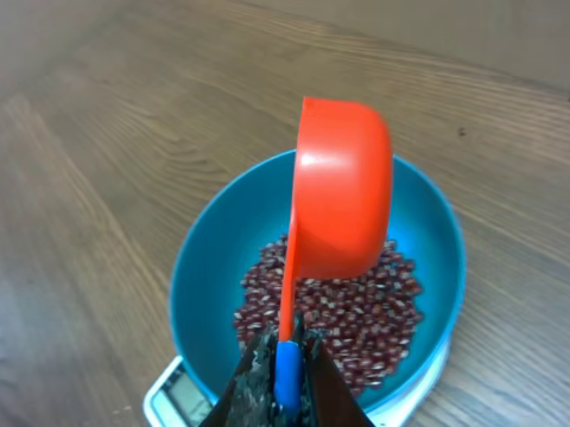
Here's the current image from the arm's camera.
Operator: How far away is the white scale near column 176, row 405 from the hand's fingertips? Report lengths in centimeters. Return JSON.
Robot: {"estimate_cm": 23.0}
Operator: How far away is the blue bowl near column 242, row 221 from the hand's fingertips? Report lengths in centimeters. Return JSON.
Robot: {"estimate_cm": 18.9}
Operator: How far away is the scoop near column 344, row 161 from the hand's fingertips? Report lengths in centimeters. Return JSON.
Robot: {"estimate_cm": 5.0}
